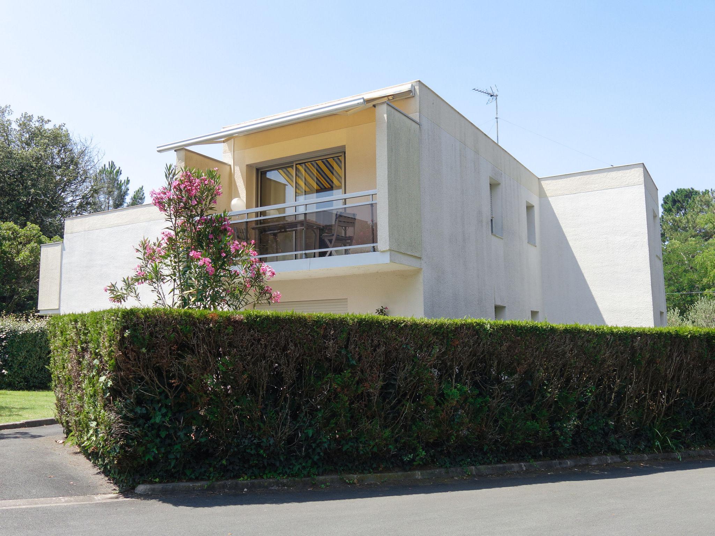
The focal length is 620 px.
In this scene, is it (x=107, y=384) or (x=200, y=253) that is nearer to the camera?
(x=107, y=384)

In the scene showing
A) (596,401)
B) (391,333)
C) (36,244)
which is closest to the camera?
(391,333)

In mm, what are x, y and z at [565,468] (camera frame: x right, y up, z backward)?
(3399, -3279, -10094)

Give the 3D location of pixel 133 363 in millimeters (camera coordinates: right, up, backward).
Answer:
(-2776, -1186, -7641)

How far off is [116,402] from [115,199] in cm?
4445

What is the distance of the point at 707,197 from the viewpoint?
63094 mm

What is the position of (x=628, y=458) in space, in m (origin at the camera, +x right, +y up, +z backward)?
(4.76, -3.35, -10.85)

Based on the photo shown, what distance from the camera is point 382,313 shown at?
13.2m

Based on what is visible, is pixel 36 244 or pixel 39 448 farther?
pixel 36 244

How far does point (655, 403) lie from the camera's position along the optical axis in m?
11.6

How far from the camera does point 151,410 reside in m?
7.66

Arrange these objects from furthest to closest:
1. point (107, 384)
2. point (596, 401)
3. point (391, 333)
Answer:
1. point (596, 401)
2. point (391, 333)
3. point (107, 384)

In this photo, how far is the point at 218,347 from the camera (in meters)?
8.03

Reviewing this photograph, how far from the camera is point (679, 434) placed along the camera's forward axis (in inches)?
462

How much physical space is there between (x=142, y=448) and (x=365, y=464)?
3.01 m

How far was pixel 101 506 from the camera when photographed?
691cm

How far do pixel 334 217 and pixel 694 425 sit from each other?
8.29 metres

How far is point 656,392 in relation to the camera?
38.1 feet

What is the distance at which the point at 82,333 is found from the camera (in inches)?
349

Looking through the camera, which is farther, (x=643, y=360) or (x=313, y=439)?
(x=643, y=360)

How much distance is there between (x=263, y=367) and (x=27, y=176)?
1477 inches

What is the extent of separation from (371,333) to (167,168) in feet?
17.6

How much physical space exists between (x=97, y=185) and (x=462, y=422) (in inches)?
1656
